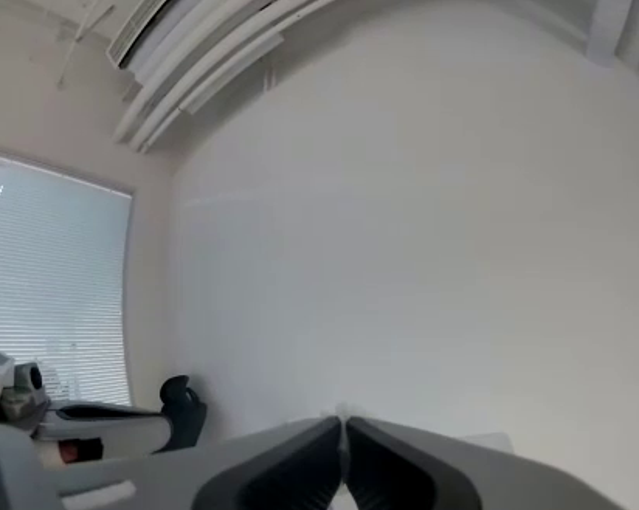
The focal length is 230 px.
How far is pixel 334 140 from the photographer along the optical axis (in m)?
0.967

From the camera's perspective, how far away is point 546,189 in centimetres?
51.8

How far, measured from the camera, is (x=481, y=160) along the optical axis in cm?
64.3

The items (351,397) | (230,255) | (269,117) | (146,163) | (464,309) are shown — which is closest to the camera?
(464,309)

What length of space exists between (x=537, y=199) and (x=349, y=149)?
67.9cm

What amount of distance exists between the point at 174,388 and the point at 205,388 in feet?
0.577

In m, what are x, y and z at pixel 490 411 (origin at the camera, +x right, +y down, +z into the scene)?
(0.474, 0.416, 0.447)

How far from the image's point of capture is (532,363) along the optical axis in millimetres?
428

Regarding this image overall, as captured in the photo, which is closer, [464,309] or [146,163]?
[464,309]

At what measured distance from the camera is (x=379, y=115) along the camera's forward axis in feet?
2.906

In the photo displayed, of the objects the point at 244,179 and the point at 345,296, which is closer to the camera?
the point at 345,296

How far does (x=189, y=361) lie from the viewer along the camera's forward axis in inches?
46.28

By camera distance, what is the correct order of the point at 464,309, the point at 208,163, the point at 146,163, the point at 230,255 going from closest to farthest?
the point at 464,309, the point at 230,255, the point at 208,163, the point at 146,163

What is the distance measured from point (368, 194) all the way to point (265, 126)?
2.662ft

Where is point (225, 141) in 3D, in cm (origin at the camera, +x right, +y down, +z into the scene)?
(-60.1, -73.7, 145.7)

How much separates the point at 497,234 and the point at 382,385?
57.5 centimetres

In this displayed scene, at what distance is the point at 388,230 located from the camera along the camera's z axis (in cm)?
74.7

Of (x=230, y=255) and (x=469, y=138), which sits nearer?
(x=469, y=138)

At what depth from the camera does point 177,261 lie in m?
1.445

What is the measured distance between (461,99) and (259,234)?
0.972 metres

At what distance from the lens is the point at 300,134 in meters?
1.091

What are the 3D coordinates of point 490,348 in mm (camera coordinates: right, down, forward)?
(468, 237, 501)

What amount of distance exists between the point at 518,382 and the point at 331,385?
593mm
